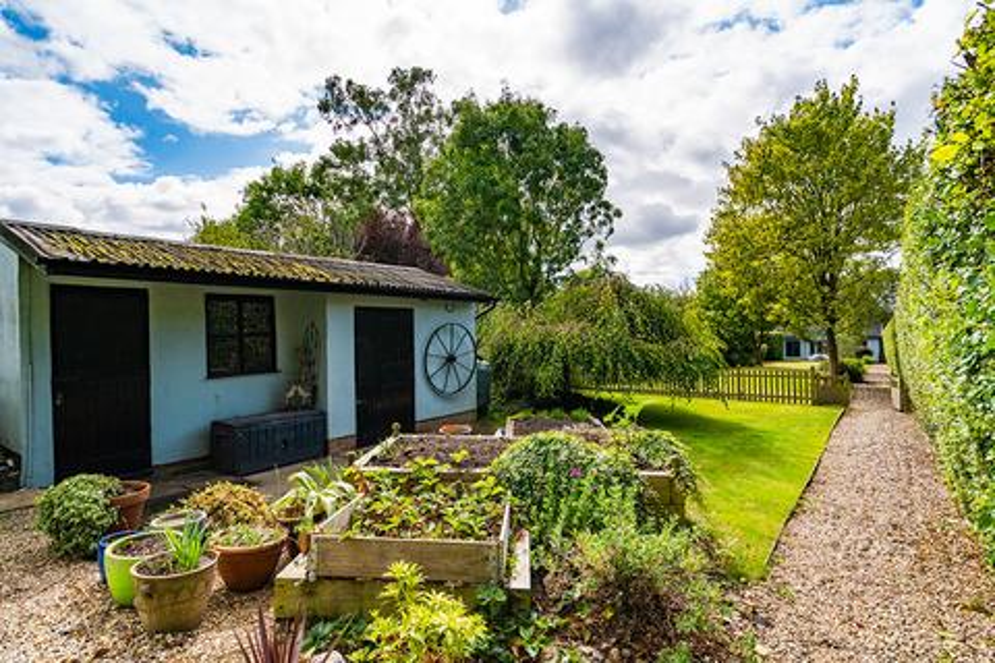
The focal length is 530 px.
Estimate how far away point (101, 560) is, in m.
3.717
